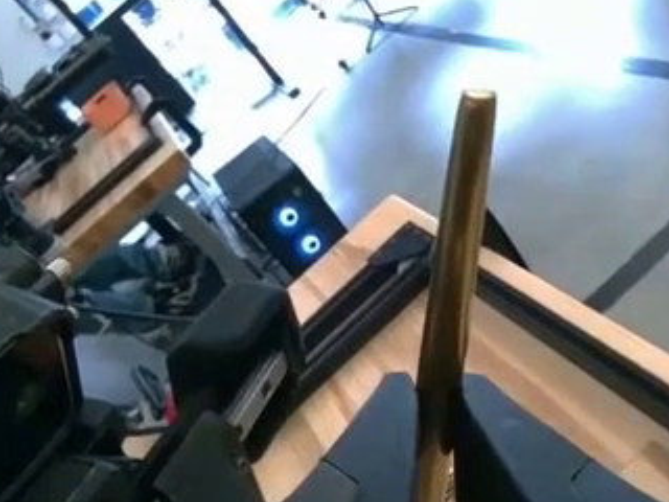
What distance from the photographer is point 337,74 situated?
4.068 meters

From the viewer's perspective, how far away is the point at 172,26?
4.115 m

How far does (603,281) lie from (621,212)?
245 mm

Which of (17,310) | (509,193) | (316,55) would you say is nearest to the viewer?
(17,310)

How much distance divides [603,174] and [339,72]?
2369 millimetres

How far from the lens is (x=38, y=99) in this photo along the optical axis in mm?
2684

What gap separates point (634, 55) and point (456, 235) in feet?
8.283

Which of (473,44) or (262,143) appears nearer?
(262,143)

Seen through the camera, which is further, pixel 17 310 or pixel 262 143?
pixel 262 143

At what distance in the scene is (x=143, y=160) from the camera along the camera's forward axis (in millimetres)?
1695

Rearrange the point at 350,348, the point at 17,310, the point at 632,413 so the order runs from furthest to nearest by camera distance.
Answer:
the point at 350,348 → the point at 632,413 → the point at 17,310

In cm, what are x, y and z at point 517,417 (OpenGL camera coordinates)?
(2.4, -2.2, -8.7)

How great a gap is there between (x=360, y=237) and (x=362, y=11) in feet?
12.908

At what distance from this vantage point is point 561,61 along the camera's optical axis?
2585 mm

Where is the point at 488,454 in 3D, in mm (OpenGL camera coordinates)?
(18, -24, -78)

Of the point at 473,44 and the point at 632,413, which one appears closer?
the point at 632,413

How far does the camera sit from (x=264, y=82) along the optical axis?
173.04 inches

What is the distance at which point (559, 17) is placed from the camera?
2.842 m

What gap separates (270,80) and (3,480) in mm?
4376

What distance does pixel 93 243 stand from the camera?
1.559m

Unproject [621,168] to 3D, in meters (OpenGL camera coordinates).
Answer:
(0.833, 0.239, -1.939)

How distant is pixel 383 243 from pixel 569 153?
1.624m

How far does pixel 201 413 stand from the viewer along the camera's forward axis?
183mm
